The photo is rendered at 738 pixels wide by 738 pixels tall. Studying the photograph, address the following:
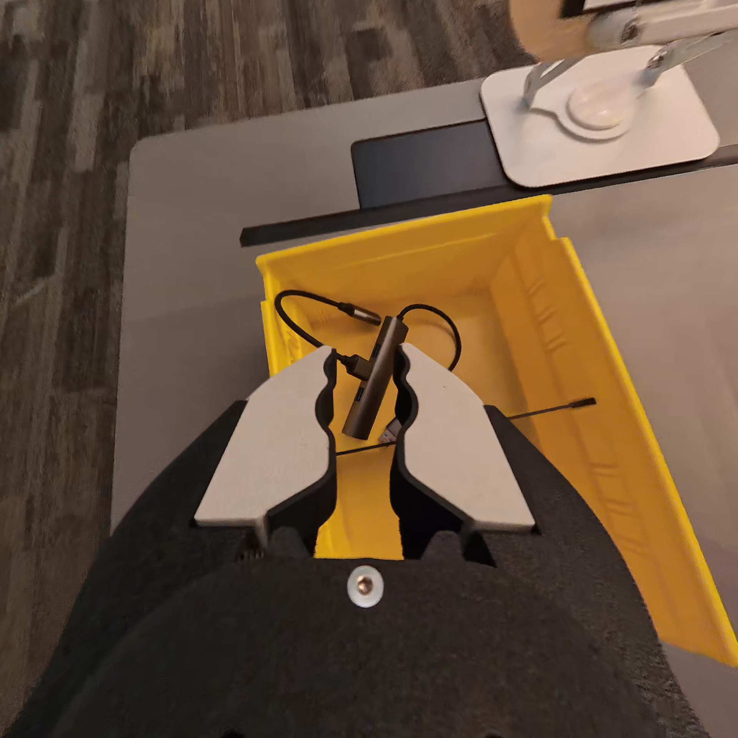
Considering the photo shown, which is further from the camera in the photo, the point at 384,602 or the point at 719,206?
the point at 719,206

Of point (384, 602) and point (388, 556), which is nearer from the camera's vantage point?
point (384, 602)

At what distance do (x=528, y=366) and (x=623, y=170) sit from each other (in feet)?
0.831

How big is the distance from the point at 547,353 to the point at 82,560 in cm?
139.5

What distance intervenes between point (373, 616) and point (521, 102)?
498 mm

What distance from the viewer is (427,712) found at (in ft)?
0.125

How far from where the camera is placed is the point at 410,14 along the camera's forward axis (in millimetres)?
1419

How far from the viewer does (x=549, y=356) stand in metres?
0.240

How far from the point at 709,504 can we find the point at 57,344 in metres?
1.701

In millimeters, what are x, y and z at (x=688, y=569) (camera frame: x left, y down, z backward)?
(-170, 106, -164)

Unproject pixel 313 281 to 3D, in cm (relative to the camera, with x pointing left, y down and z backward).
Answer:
(4.5, -7.1, -25.3)

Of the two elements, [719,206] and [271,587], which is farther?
[719,206]

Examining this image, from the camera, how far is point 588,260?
12.28 inches

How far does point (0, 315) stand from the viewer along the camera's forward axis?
1196 mm

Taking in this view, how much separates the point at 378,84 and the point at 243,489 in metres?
1.780

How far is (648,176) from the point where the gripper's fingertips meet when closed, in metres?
0.406

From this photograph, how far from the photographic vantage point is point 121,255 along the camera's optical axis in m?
1.224

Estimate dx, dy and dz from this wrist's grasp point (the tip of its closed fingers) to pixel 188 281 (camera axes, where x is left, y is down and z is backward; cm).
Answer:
(19.4, -8.6, -19.1)

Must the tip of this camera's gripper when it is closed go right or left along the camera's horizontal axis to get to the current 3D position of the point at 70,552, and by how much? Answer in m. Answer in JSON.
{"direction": "left", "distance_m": 0.932}

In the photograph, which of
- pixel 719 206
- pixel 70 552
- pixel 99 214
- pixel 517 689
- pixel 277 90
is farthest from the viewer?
pixel 277 90

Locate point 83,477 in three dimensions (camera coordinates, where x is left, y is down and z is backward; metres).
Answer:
(0.943, 0.360, -1.023)

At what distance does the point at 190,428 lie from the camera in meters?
0.296

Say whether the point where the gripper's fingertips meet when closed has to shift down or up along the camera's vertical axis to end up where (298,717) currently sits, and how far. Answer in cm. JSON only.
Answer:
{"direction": "down", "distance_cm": 5.1}

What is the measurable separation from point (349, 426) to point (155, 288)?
265mm

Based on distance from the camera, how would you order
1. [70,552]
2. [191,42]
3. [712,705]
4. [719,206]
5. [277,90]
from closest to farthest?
[712,705]
[719,206]
[70,552]
[277,90]
[191,42]

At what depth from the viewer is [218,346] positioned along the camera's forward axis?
1.032 ft

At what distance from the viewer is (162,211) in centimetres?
35.9
